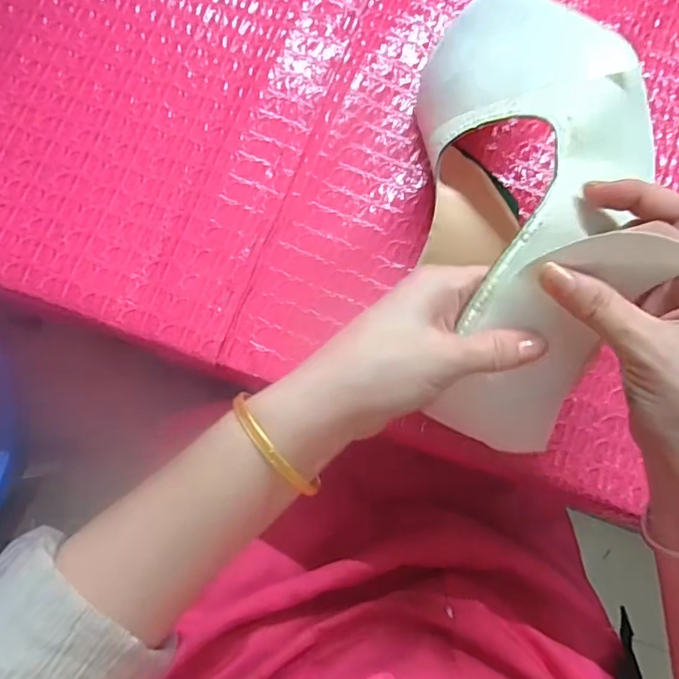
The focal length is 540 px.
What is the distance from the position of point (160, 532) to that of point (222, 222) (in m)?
0.20

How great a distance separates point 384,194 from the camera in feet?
1.14

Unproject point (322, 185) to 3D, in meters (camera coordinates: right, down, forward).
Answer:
(-0.011, -0.100, 0.350)

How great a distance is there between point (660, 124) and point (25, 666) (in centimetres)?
45.2

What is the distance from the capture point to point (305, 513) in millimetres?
474

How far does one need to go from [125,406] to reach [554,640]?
45.8 cm

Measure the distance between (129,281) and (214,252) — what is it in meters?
0.06

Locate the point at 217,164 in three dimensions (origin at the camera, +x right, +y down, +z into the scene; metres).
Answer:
(-0.078, -0.114, 0.351)

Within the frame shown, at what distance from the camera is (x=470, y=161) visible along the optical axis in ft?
1.14

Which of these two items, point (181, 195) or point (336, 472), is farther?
point (336, 472)

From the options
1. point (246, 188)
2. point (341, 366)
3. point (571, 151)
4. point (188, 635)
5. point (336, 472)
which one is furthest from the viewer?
point (336, 472)

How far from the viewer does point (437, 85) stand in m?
0.32

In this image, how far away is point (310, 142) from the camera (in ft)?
1.16

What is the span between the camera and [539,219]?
0.780 ft

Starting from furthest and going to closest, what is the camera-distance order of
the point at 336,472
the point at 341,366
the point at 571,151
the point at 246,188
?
1. the point at 336,472
2. the point at 246,188
3. the point at 571,151
4. the point at 341,366

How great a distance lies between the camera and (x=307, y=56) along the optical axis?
36.5 centimetres

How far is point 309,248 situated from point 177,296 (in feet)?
0.28

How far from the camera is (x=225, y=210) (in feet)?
1.13

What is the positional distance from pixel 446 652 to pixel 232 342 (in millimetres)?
263

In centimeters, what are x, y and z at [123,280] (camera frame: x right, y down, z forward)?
(-13.3, -3.7, 34.0)

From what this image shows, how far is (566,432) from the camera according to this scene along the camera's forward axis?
1.052 ft

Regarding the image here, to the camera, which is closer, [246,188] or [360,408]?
[360,408]

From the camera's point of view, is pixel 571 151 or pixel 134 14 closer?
pixel 571 151
